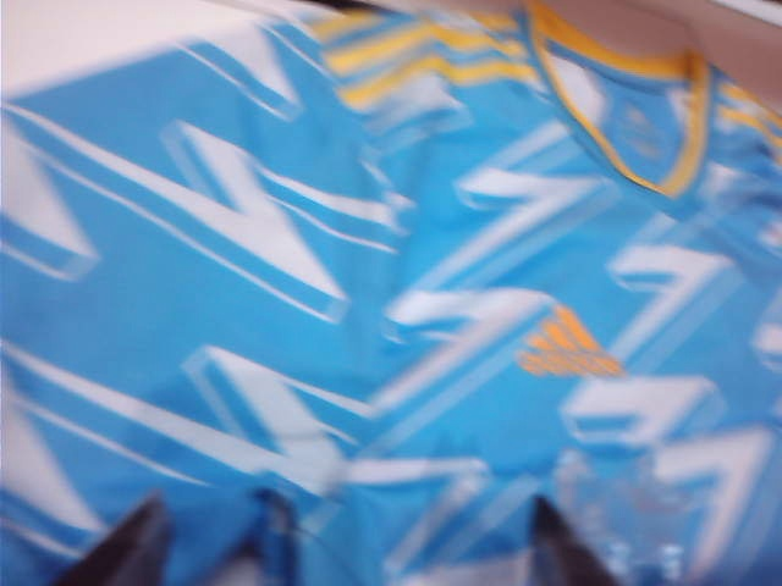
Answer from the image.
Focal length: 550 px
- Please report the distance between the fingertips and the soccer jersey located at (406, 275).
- Roughly 159 millimetres.
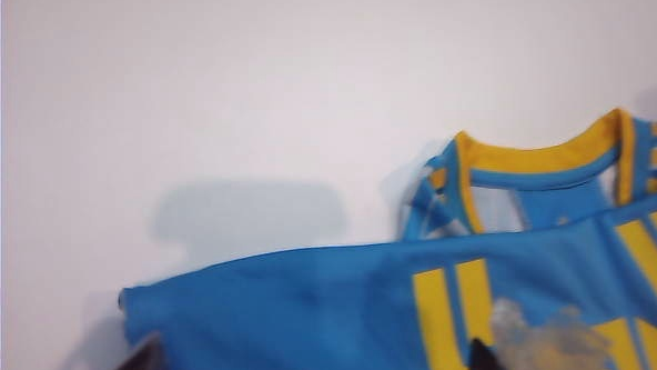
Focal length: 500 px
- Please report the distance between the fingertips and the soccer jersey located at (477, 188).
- Roughly 204 millimetres.
